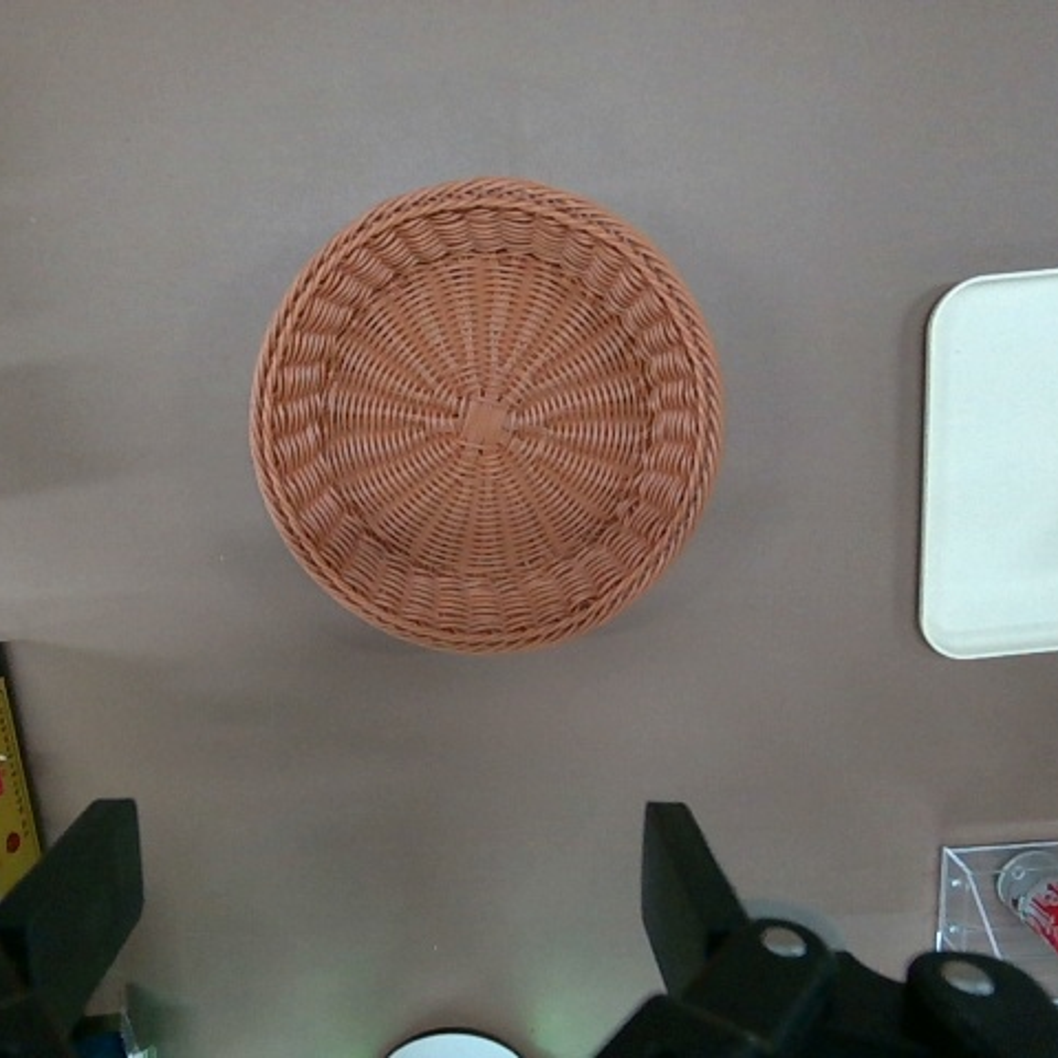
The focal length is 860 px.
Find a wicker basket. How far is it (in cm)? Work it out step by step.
Position in the image: (488, 406)
Opposite edges: (320, 583), (654, 249)
Size in the image = √((654 - 320)² + (583 - 249)²) = 472 px
Real size ≈ 29.1 cm
Distance = focal length × real size / size in the image = 860 × 29.1 / 472 = 53.0 cm
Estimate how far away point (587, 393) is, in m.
0.57
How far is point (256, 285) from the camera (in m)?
0.57
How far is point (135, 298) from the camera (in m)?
0.57
